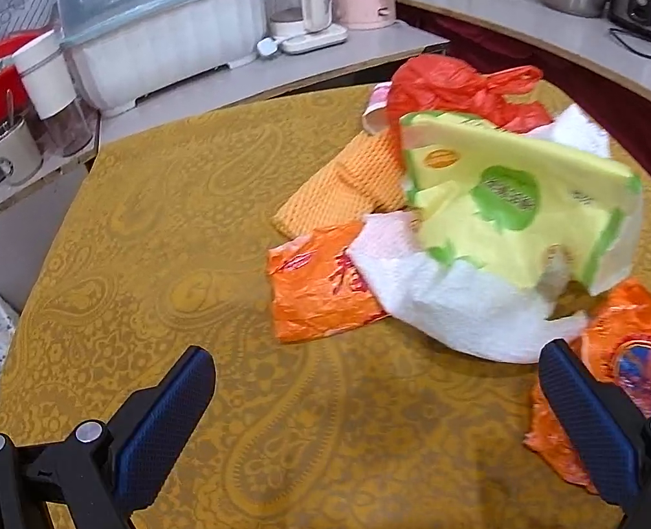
1. depth from camera for the desk at (165, 287)
[centimetres]
(Use "None" if it's out of view.)
Roughly 32.1 cm from the viewpoint.
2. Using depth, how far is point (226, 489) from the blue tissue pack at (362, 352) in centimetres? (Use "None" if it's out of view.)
None
3. Where in the image can you see a yellow-green pack? (Use "None" if it's out of view.)
(508, 203)
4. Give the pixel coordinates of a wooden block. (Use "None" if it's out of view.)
None
